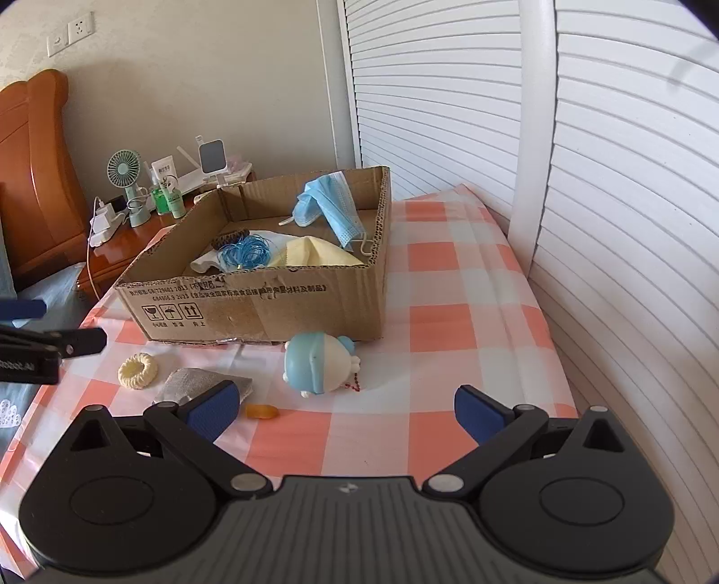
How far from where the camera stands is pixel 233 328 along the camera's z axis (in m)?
0.286

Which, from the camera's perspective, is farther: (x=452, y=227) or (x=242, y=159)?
(x=242, y=159)

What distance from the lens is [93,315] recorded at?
0.370 m

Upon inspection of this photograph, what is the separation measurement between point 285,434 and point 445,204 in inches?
15.05

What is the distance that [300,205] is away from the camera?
391 mm

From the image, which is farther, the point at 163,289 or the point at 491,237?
the point at 491,237

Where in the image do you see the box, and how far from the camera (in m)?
(269, 310), 0.264 m

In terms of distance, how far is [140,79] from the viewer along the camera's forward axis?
0.669m

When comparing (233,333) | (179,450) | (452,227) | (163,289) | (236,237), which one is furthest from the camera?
(452,227)

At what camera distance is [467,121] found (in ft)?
1.474

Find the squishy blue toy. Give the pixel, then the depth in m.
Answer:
[316,364], 0.227 m

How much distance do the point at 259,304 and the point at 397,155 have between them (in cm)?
64.0

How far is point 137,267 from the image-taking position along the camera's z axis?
30.3 centimetres

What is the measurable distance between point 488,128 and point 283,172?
76.4 cm

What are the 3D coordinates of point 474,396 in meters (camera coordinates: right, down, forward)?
(0.045, 0.032, 0.111)

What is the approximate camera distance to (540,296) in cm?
37.4

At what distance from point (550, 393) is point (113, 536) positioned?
26.4 centimetres

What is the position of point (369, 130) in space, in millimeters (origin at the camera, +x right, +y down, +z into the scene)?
(60, -502, 856)

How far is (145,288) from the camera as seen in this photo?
263 mm
